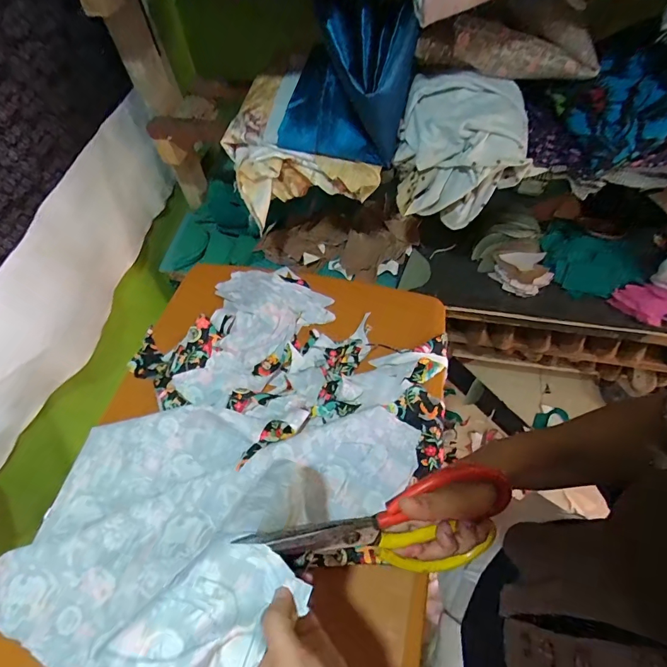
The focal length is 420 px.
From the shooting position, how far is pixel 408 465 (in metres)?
0.547

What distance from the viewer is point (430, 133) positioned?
598mm

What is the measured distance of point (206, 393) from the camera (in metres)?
0.621

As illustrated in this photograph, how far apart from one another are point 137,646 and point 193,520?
0.880 ft

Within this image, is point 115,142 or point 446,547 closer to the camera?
point 446,547

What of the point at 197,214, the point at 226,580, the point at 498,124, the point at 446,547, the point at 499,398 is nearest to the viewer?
the point at 226,580

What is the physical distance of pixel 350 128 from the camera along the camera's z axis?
23.97 inches

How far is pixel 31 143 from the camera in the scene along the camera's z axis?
0.619 meters

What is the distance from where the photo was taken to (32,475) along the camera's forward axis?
739 millimetres

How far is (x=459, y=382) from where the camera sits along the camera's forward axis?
132.9 cm

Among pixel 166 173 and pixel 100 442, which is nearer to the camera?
pixel 100 442

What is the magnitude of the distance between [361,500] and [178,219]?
79.0 centimetres

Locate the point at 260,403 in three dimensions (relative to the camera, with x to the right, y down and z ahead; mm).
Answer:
(-105, 99, 595)

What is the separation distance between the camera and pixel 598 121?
0.567 meters

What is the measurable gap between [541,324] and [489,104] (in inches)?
16.71

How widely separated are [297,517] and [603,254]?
0.770m

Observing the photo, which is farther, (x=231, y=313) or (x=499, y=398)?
(x=499, y=398)

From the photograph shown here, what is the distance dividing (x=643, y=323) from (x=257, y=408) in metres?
0.695

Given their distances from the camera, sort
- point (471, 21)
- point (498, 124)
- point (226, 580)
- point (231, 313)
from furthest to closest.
point (231, 313) → point (498, 124) → point (471, 21) → point (226, 580)

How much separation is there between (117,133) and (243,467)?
0.680 metres

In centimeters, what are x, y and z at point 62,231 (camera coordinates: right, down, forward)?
(-45.9, -17.3, 70.7)

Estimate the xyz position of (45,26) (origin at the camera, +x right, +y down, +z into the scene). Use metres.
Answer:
(-0.429, -0.457, 0.622)

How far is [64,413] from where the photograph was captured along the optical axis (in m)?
0.793
